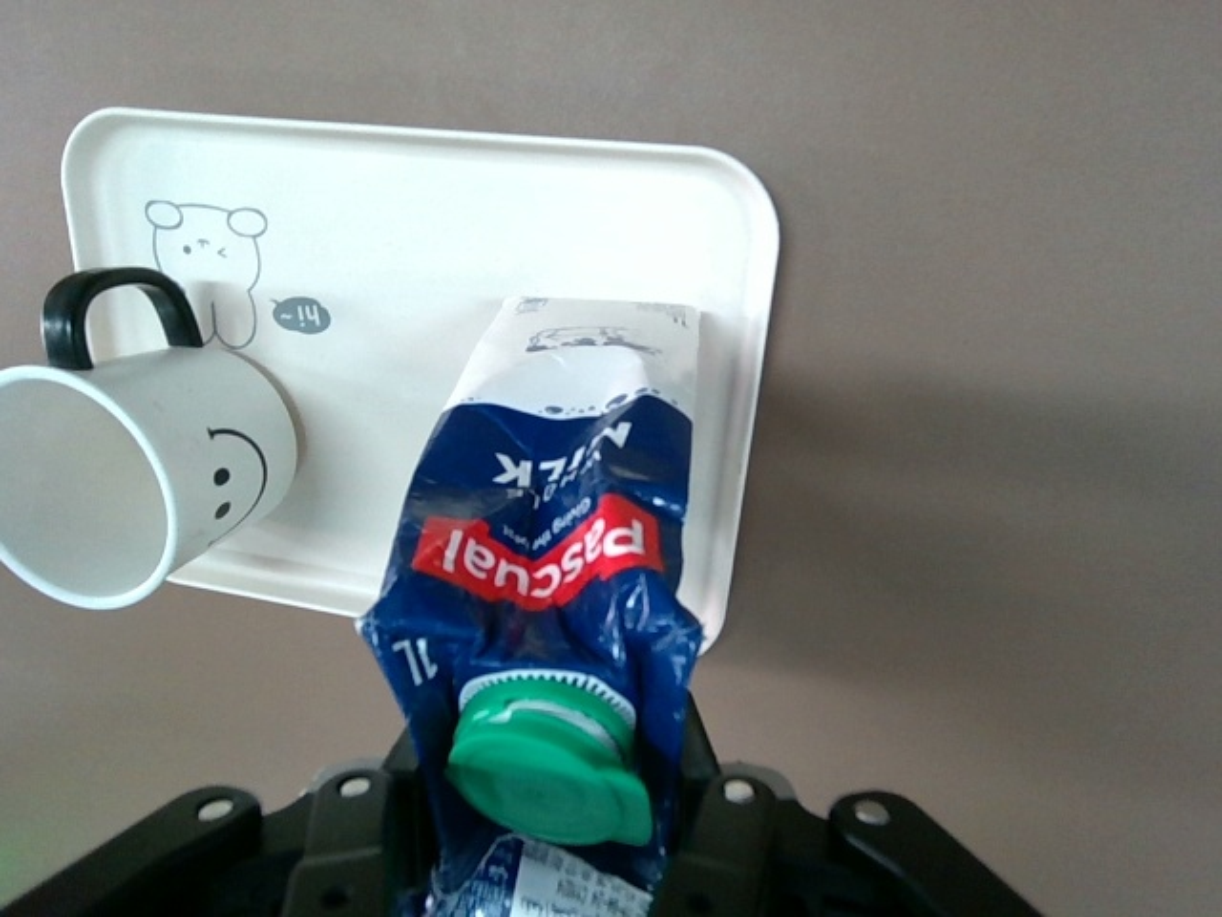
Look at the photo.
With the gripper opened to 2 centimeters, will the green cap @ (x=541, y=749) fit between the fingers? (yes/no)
No.
